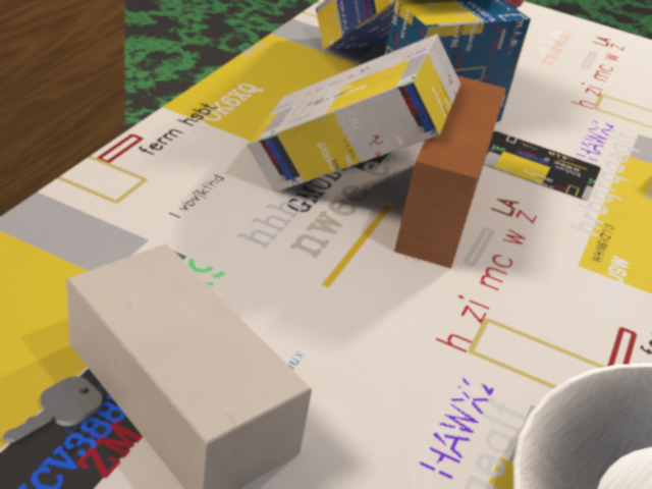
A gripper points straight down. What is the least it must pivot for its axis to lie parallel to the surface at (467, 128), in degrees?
90
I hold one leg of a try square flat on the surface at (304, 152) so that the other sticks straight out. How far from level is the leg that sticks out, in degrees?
0
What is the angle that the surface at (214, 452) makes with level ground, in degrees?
90
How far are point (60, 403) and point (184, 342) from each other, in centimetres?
7
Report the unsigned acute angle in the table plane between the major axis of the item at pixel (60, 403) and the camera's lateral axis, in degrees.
48
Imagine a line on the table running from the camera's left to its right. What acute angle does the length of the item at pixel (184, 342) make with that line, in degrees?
50
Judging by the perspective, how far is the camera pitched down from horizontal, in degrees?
37
